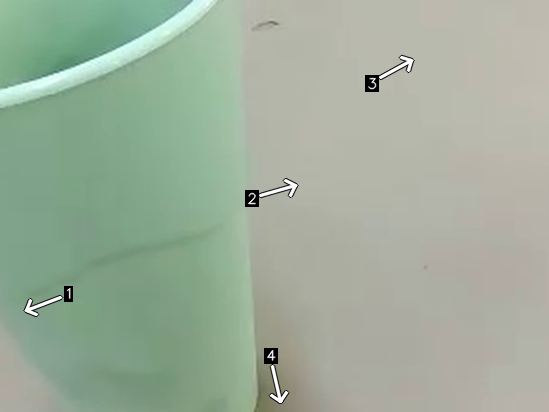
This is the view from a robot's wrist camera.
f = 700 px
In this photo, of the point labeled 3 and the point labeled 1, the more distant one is the point labeled 3.
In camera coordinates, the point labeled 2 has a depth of 0.320 metres.
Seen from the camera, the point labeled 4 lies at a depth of 0.239 metres.
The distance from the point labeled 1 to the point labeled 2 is 0.188 metres.
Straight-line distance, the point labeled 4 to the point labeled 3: 0.227 metres.
